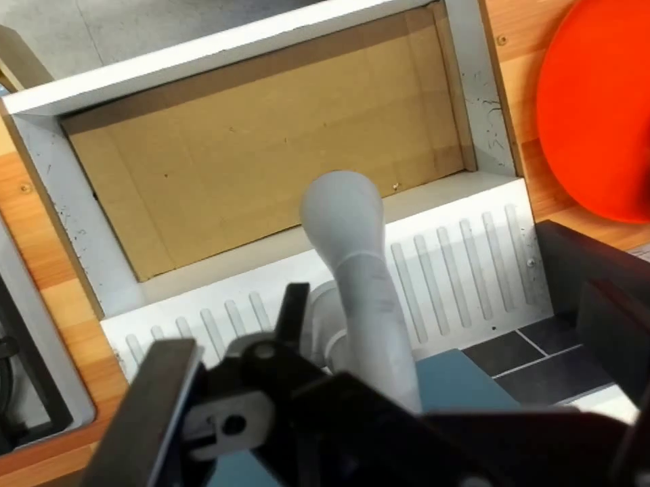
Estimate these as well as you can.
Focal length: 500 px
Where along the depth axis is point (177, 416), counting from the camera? approximately 94 mm
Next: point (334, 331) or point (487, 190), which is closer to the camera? point (334, 331)
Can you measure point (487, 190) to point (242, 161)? approximately 208 mm
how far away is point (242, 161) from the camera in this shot approximately 436 mm
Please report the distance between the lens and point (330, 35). approximately 411 mm
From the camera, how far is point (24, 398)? approximately 351 mm
